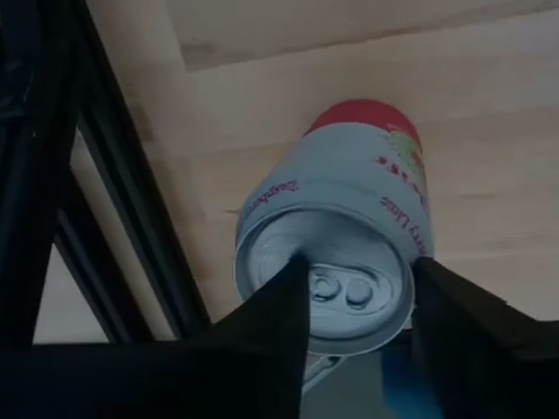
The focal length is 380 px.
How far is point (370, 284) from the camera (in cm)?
10.7
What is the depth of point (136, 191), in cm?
21.9
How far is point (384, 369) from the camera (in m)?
0.272
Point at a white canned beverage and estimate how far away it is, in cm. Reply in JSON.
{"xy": [335, 208], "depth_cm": 10.0}
